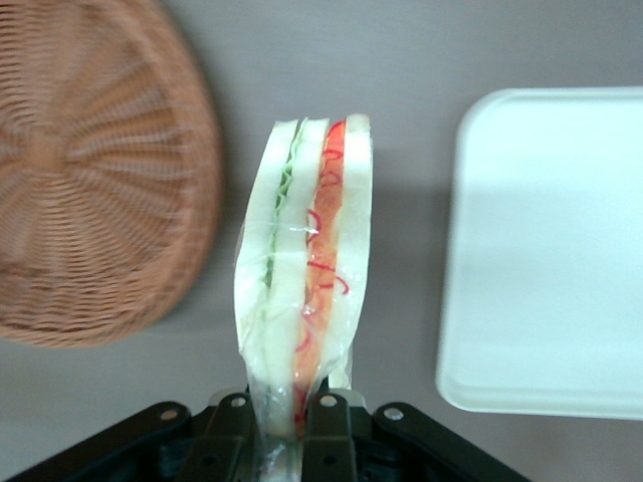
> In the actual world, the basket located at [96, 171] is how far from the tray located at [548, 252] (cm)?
Approx. 35.5 cm
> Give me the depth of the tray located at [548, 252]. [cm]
Approx. 30.1 cm
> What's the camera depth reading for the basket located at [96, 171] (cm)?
Approx. 29.9 cm
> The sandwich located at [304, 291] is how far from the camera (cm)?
Approx. 12.3 cm
